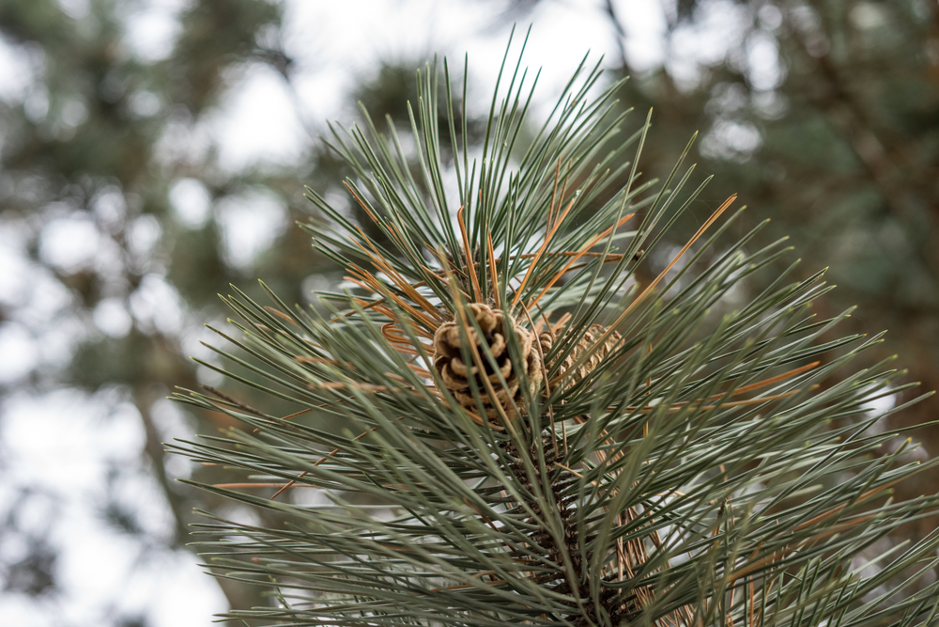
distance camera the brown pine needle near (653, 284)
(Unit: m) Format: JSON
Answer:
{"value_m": 0.316}
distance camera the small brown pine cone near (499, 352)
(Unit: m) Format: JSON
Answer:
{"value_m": 0.300}
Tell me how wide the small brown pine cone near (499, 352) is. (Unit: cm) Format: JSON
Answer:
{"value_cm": 4.8}
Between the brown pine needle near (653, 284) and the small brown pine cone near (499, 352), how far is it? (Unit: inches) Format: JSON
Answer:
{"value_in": 2.9}
